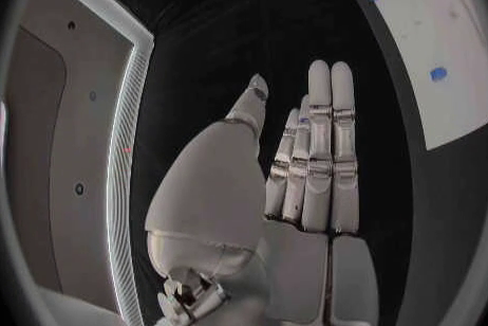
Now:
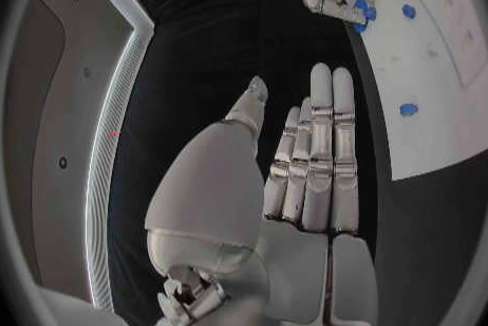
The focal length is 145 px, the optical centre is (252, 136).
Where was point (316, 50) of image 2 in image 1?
[325, 28]
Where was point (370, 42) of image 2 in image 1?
[386, 10]
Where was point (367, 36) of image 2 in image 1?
[382, 3]
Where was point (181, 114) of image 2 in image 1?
[191, 119]
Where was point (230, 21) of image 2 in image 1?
[230, 16]
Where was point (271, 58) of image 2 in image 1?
[278, 45]
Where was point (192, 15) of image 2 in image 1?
[190, 18]
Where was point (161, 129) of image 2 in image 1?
[173, 137]
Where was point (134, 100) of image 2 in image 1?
[143, 113]
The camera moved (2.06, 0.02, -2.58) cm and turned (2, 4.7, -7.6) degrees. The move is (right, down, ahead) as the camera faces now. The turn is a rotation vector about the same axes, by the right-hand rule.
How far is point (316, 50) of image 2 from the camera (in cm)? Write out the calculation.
In image 1: (325, 28)
Lens distortion: too large to triangulate
Estimated depth ≈ 74.6 cm
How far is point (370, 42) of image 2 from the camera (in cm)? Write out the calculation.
In image 1: (386, 10)
Lens distortion: too large to triangulate
Estimated depth ≈ 21.2 cm
